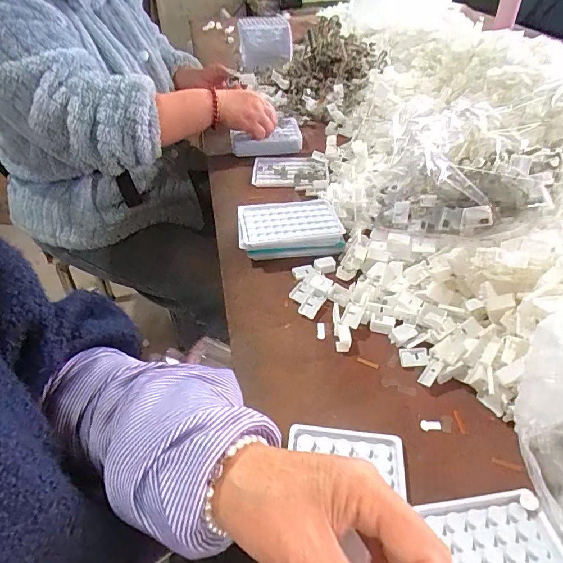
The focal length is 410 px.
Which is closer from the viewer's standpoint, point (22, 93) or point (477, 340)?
point (477, 340)

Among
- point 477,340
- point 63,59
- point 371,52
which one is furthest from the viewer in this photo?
point 371,52

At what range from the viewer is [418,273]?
1.499 ft

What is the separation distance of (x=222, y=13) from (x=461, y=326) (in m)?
2.274

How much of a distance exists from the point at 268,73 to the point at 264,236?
0.661 m

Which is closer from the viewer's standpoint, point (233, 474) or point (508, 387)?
point (233, 474)

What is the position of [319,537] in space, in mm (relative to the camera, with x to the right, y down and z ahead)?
(18, 122, 195)

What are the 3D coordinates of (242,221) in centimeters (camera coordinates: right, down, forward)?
(-5.3, -8.1, 55.4)

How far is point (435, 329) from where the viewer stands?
421 millimetres

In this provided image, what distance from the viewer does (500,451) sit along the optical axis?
1.143ft

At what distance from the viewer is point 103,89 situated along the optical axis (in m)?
0.645

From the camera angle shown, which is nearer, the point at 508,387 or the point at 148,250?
the point at 508,387

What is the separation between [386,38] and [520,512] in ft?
4.484

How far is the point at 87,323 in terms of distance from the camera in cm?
34.0

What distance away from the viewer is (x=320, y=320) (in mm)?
464

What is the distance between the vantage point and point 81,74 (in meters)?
0.647

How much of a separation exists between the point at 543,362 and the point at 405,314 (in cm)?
16.0

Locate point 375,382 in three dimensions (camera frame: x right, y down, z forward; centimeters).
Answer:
(9.1, 9.8, 39.7)

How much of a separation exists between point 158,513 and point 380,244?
37.7 centimetres

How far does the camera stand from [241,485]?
0.706ft

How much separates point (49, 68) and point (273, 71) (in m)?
0.532

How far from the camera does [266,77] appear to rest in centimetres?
101.0

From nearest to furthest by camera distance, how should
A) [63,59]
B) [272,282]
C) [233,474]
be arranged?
1. [233,474]
2. [272,282]
3. [63,59]
